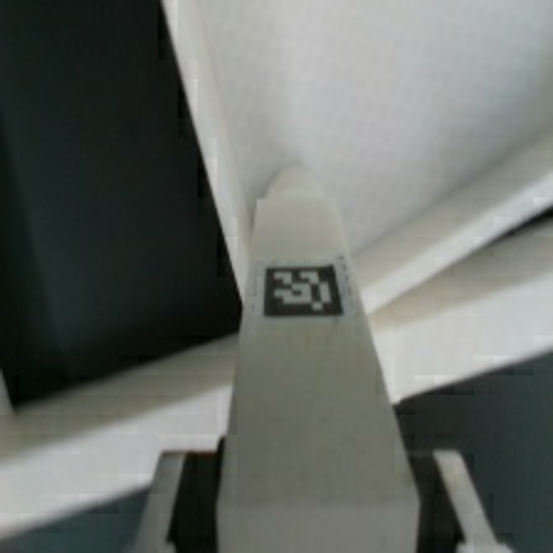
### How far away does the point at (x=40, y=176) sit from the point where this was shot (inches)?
7.4

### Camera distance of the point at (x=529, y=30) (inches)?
6.7

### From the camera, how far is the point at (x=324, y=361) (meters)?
0.081

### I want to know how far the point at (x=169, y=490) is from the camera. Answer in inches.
3.3

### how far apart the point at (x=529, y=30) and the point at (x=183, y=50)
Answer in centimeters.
14.6

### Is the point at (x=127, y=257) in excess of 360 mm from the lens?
No.

